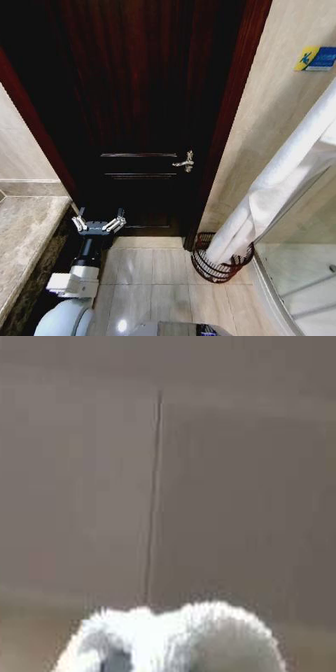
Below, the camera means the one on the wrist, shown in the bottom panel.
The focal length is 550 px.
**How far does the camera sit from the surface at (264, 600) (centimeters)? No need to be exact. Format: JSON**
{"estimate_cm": 94}

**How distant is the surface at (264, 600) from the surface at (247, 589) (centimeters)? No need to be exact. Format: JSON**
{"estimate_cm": 3}

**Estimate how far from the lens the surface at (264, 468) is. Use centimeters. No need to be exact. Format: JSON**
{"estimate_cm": 91}

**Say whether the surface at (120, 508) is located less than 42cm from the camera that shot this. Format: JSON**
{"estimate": false}

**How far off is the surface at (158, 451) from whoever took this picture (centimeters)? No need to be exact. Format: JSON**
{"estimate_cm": 91}

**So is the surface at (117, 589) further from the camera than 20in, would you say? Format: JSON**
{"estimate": true}

